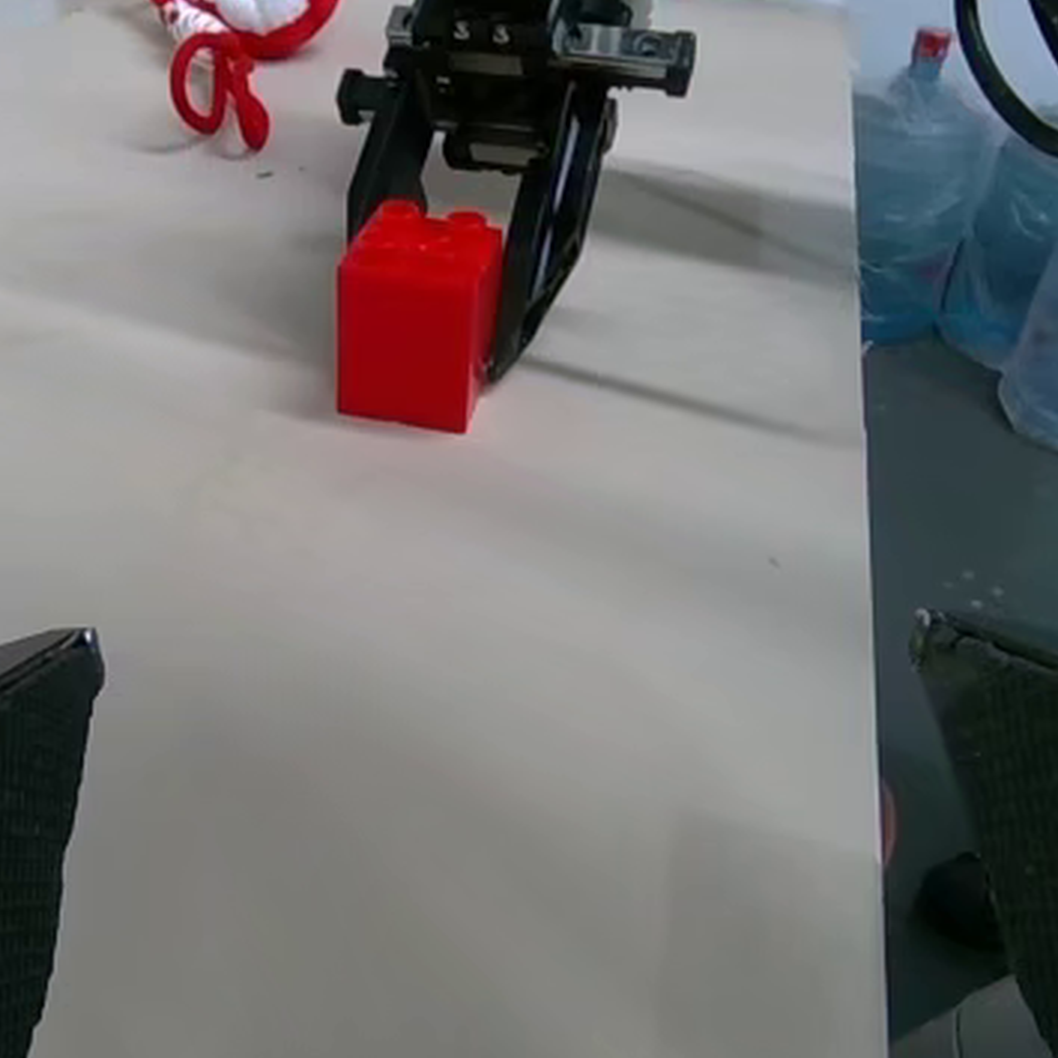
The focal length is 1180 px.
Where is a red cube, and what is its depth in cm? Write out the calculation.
Position in the image: (419, 321)
Opposite edges: (396, 422), (430, 212)
Apparent span = sqrt((430 - 396)**2 + (422 - 212)**2) = 213 px
True span ~ 4.8 cm
Depth = focal length * true span / apparent span = 1180 * 4.8 / 213 = 26.6 cm
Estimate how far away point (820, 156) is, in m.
0.443
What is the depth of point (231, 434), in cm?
27.3
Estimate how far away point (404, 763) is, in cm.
19.4
